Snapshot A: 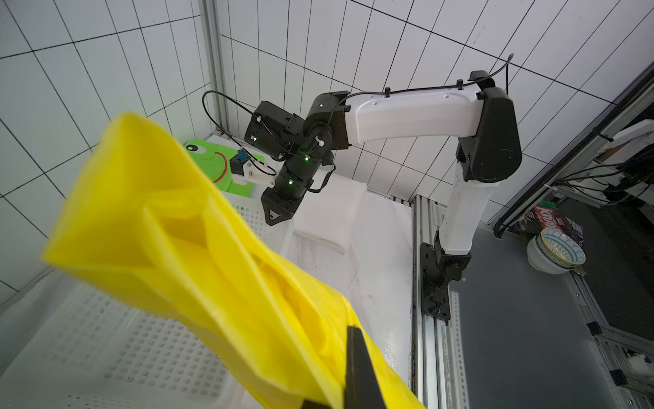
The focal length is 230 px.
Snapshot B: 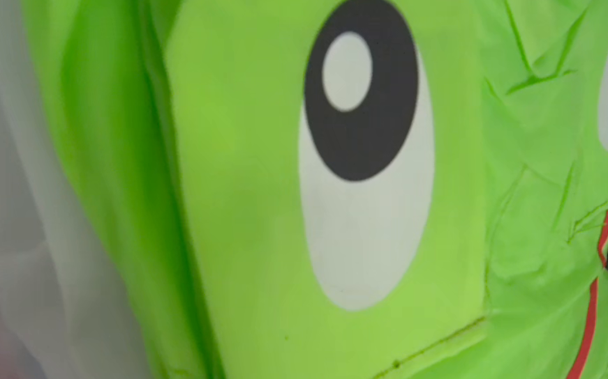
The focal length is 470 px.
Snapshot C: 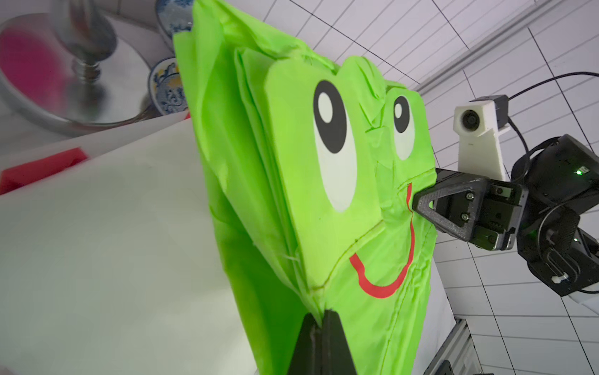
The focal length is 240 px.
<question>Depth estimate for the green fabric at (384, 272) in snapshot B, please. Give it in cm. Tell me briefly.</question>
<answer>About 10.8 cm from the camera.</answer>
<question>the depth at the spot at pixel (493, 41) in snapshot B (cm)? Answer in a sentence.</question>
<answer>It's roughly 13.3 cm from the lens.</answer>
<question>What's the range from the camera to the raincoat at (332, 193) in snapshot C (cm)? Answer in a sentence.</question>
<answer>The raincoat at (332, 193) in snapshot C sits about 10.9 cm away.</answer>
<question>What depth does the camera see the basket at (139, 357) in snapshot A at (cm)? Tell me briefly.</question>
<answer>Around 39.3 cm.</answer>
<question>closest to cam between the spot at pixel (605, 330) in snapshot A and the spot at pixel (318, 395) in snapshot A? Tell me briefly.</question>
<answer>Should be the spot at pixel (318, 395) in snapshot A.</answer>
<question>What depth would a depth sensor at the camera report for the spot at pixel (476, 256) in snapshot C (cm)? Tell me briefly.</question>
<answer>Roughly 70.3 cm from the viewpoint.</answer>
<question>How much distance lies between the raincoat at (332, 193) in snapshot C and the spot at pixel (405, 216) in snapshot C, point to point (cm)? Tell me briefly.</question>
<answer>Estimated: 11.7 cm.</answer>
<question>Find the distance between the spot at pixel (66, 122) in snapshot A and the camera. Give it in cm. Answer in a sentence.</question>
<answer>It's 42.7 cm away.</answer>
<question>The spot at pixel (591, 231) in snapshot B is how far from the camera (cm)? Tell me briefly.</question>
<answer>About 18.7 cm from the camera.</answer>
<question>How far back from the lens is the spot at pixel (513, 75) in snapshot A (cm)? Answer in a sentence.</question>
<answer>That's 54.8 cm.</answer>
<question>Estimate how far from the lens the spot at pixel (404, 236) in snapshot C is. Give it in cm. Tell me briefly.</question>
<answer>Roughly 18.8 cm from the viewpoint.</answer>
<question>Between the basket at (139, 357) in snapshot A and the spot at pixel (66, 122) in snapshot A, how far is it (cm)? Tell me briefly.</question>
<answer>Looks like 39.9 cm.</answer>
